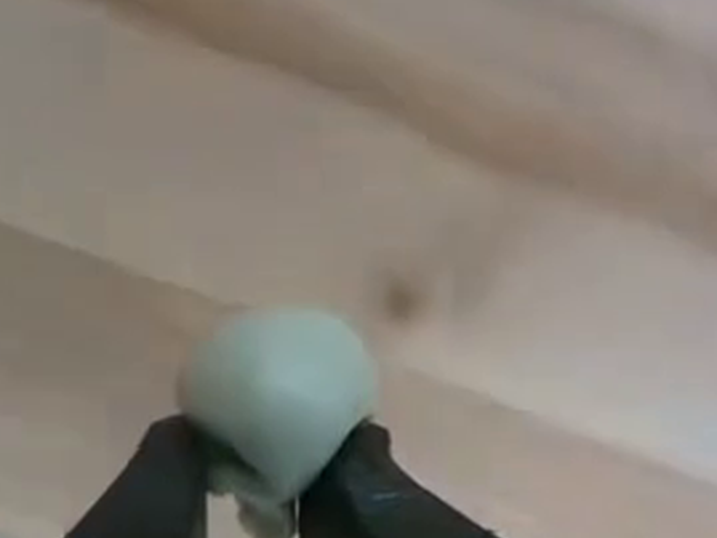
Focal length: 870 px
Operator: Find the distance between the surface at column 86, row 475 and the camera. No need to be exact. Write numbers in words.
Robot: Thirteen centimetres.
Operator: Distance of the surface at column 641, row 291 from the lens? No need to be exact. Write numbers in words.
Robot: Fourteen centimetres.
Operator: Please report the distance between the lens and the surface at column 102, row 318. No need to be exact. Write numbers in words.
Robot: Twelve centimetres.
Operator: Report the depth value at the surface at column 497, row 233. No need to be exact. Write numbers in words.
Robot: Thirteen centimetres.
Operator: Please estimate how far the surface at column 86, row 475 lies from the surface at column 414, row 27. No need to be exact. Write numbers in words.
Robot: Eight centimetres.
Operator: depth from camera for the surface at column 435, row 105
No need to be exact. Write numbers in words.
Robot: Twelve centimetres.
